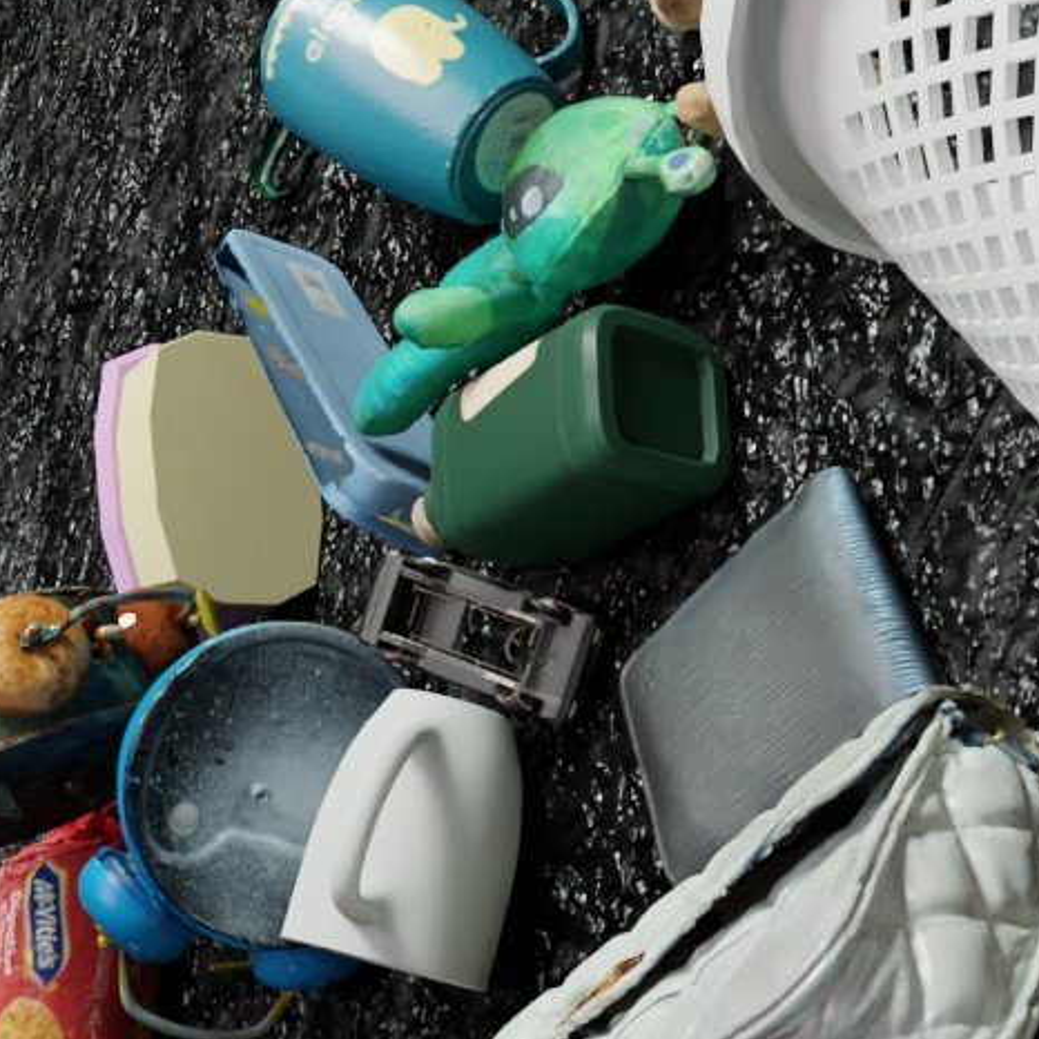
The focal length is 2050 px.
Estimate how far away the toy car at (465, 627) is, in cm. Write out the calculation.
Opposite edges: (368, 598), (583, 674)
True size ≈ 8.0 cm
Size in pixels = √((583 − 368)² + (674 − 598)²) = 228 px
Depth = focal length × true size ÷ size in pixels = 2050 × 8.0 ÷ 228 = 71.9 cm
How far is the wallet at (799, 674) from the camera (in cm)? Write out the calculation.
Opposite edges: (841, 469), (670, 880)
True size ≈ 13.2 cm
Size in pixels = √((841 − 670)² + (880 − 469)²) = 445 px
Depth = focal length × true size ÷ size in pixels = 2050 × 13.2 ÷ 445 = 60.8 cm
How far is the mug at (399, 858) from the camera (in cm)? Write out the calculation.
Opposite edges: (458, 698), (382, 966)
True size ≈ 9.3 cm
Size in pixels = √((458 − 382)² + (966 − 698)²) = 279 px
Depth = focal length × true size ÷ size in pixels = 2050 × 9.3 ÷ 279 = 68.3 cm
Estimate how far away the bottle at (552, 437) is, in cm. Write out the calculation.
Opposite edges: (412, 517), (724, 367)
True size ≈ 11.9 cm
Size in pixels = √((724 − 412)² + (517 − 367)²) = 346 px
Depth = focal length × true size ÷ size in pixels = 2050 × 11.9 ÷ 346 = 70.5 cm
